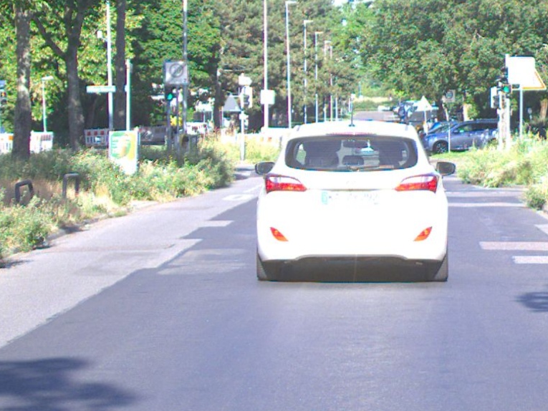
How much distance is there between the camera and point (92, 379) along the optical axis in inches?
572

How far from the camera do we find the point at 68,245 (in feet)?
101

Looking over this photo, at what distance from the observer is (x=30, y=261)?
27.7m

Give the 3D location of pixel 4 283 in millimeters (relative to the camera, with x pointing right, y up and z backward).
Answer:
(-2637, -762, -24177)

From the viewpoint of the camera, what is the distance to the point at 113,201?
131 feet

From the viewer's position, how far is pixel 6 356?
1636cm

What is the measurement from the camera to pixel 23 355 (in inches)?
639

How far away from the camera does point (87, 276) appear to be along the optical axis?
25.0 metres

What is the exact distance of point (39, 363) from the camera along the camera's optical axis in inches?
616

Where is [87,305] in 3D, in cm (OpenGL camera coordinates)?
(-156, -83, -2064)

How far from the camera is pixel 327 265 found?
74.2ft
